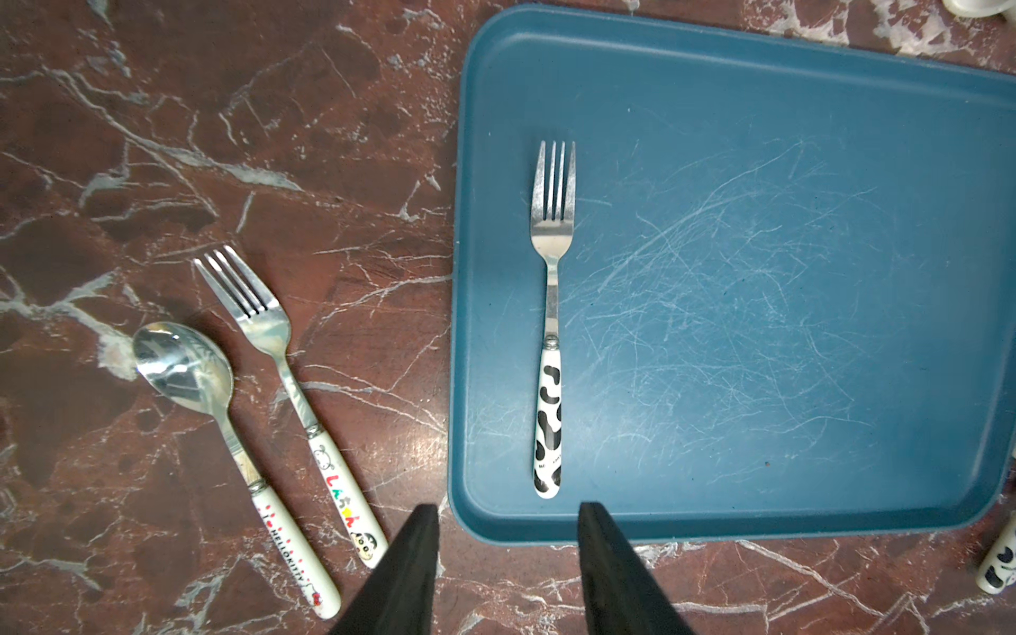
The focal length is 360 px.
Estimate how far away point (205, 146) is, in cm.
17.5
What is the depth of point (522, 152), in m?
0.188
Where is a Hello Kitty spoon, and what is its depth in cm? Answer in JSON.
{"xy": [181, 367], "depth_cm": 17.1}
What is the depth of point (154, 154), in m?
0.173
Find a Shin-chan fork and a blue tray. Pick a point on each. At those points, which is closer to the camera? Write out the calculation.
Shin-chan fork: pixel (259, 318), depth: about 18.6 cm
Blue tray: pixel (769, 275), depth: about 21.1 cm
Comparison: 18.6 < 21.1
Closer: Shin-chan fork
